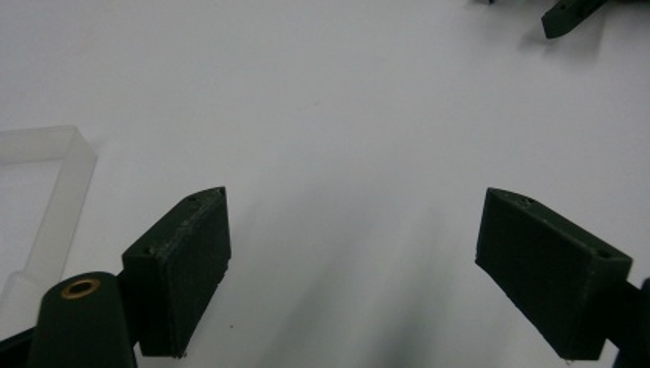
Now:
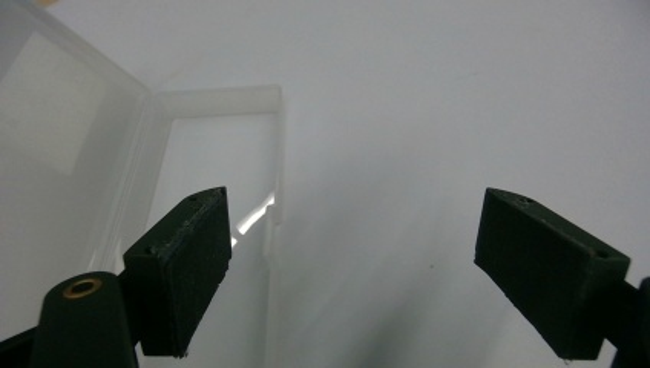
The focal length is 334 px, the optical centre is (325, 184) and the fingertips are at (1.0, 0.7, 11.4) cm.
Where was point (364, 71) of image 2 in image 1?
[195, 108]
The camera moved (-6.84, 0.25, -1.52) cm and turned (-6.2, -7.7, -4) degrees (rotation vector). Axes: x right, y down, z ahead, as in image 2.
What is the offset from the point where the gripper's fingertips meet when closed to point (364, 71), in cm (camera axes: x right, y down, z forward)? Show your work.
Match in image 1: (195, 108)
Lens distortion: small
Without the rotation = (195, 108) rotated by (6.2, 7.7, 4) degrees = (248, 65)
Disparity in x = 248 − 364 = -116 px
Pixels from centre = 248 − 325 = -77 px
Depth = (focal length × move right − pixels from centre × move ahead) ÷ disparity = (334 × (-6.84) − (-77) × (-1.52)) ÷ (-116) = (-2284.56 − 117.04) ÷ (-116) = -2401.6 ÷ (-116) = 20.7 cm
Right of the camera = (x − centre x) × depth ÷ focal length = (364 − 325) × 20.7 ÷ 334 = 2.4 cm
Down from the camera = (y − centre y) × depth ÷ focal length = (71 − 184) × 20.7 ÷ 334 = -7.0 cm
Offset = (right, down, depth) − fingertips = (2.4, -7.0, 20.7) − (1.0, 0.7, 11.4) = (1.4, -7.7, 9.3) cm
Between the fingers? no
